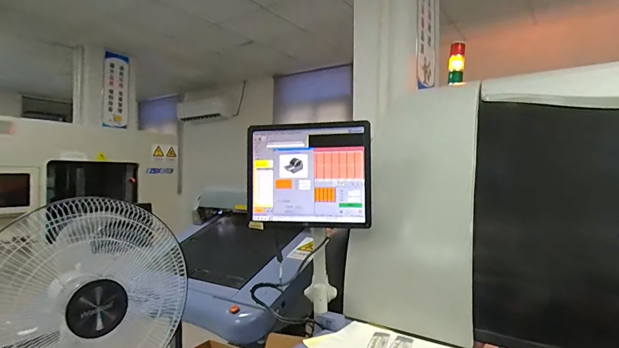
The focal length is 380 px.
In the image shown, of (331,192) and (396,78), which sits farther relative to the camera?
(396,78)

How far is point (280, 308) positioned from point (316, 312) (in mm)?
680

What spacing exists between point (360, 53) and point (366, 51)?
0.127 ft

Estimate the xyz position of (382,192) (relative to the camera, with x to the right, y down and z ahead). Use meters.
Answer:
(0.238, 0.060, 1.236)

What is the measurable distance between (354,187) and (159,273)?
608mm

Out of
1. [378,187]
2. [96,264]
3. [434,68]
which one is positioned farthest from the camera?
[434,68]

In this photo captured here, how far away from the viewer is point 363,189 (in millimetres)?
1094

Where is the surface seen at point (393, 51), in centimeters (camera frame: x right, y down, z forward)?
(49.3, -71.6, 220.9)

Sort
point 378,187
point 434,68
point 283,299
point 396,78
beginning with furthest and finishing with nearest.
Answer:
point 434,68 > point 396,78 > point 283,299 > point 378,187

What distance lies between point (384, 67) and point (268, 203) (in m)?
1.398

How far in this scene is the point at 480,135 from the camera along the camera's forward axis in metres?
1.144

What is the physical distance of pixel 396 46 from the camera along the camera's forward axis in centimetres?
220.3

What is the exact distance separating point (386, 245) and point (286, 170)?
429 mm

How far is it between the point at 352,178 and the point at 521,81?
77.9 centimetres

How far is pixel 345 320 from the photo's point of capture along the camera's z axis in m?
1.112

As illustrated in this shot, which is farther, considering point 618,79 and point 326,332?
point 618,79

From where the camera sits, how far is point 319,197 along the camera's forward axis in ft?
3.717

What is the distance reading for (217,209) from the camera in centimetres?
283.3

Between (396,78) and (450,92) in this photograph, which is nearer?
(450,92)

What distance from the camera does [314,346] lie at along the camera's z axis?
96.3cm

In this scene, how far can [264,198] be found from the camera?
1.186 meters

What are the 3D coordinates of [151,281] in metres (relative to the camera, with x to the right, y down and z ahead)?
(-0.442, 0.300, 1.053)

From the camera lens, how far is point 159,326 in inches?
39.49
